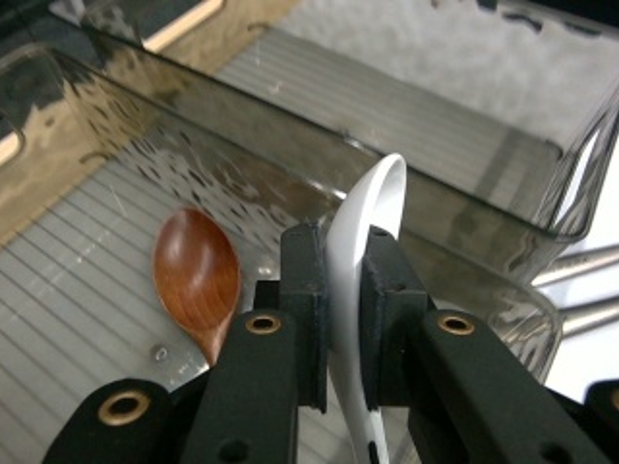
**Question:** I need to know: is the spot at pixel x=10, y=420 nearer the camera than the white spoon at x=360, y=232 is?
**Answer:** No

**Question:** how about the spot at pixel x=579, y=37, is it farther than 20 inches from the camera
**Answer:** No

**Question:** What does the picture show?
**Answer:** A black gripper holds a white spoon over clear plastic trays, with a brown wooden spoon lying in one of them.

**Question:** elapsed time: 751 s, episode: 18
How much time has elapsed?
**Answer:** The elapsed time is 751 s.

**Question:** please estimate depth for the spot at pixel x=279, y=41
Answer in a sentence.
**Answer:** The range from the camera to the spot at pixel x=279, y=41 is 13.2 inches.

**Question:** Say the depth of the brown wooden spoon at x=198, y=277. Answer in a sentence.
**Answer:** The distance between the lens and the brown wooden spoon at x=198, y=277 is 7.7 inches.

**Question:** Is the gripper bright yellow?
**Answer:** No, the gripper is black.

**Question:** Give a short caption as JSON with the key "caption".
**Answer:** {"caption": "A gripper holding a white spoon above clear trays"}

